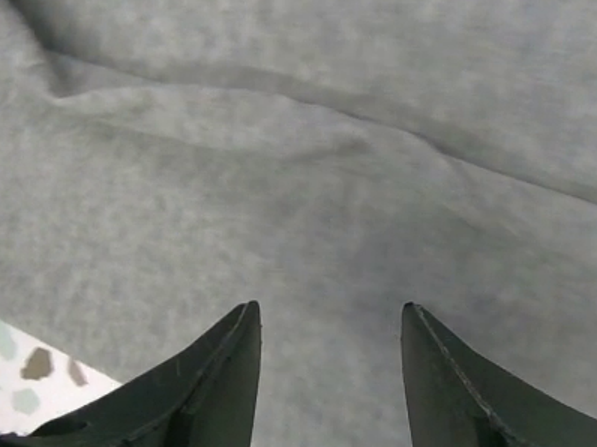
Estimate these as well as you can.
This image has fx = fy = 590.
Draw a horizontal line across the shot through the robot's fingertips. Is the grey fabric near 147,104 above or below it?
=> The grey fabric near 147,104 appears above the robot's fingertips in the shot.
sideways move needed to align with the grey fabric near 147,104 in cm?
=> Estimate: 5.7 centimetres to the left.
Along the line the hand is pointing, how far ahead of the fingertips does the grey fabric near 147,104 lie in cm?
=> Around 6.9 centimetres to go.
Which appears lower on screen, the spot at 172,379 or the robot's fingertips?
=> The spot at 172,379 is lower in the image.
